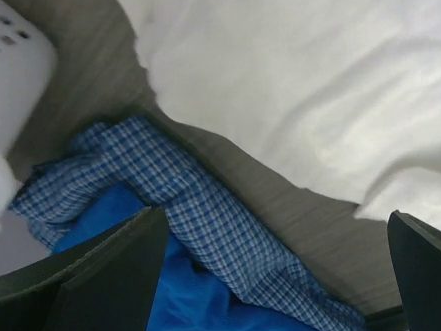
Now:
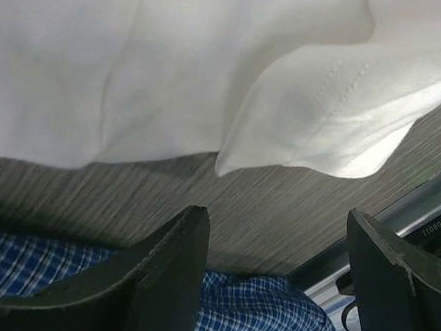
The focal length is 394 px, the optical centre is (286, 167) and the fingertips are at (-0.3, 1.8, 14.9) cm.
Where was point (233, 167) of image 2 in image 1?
[363, 215]
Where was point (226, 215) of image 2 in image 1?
[345, 247]
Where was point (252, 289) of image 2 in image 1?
[341, 309]
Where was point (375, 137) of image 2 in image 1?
out of view
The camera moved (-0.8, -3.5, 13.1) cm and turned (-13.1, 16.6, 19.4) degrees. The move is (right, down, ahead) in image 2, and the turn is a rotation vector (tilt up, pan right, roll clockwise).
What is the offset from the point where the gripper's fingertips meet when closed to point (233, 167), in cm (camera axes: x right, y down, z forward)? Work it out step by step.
In image 1: (363, 215)
Lens distortion: small
Without the rotation = (363, 215) rotated by (13.1, -16.6, -19.4) degrees = (246, 117)
Shift in y = 117 − 167 = -50 px
Pixels from centre = 117 − 167 = -50 px
Depth = (focal length × move down − pixels from centre × move ahead) / shift = (394 × (-3.5) − (-50) × 13.1) / (-50) = (-1379 − (-655)) / (-50) = -724 / (-50) = 14.5 cm
Right of the camera = (x − centre x) × depth / focal length = (233 − 286) × 14.5 / 394 = -2.0 cm
Down from the camera = (y − centre y) × depth / focal length = (167 − 167) × 14.5 / 394 = 0.0 cm
From the fingertips = (right, down, depth) − fingertips = (-2.0, 0.0, 14.5) − (-0.3, 1.8, 14.9) = (-1.7, -1.8, -0.4) cm
Between the fingers? maybe
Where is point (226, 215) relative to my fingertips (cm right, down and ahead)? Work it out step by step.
In image 1: (345, 247)
Lens distortion: small
Without the rotation = (345, 247) rotated by (13.1, -16.6, -19.4) degrees = (239, 152)
Shift in y = 152 − 215 = -63 px
Pixels from centre = 152 − 167 = -15 px
Depth = (focal length × move down − pixels from centre × move ahead) / shift = (394 × (-3.5) − (-15) × 13.1) / (-63) = (-1379 − (-196.5)) / (-63) = -1182.5 / (-63) = 18.8 cm
Right of the camera = (x − centre x) × depth / focal length = (226 − 286) × 18.8 / 394 = -2.9 cm
Down from the camera = (y − centre y) × depth / focal length = (215 − 167) × 18.8 / 394 = 2.3 cm
From the fingertips = (right, down, depth) − fingertips = (-2.9, 2.3, 18.8) − (-0.3, 1.8, 14.9) = (-2.6, 0.5, 3.9) cm
Between the fingers? no
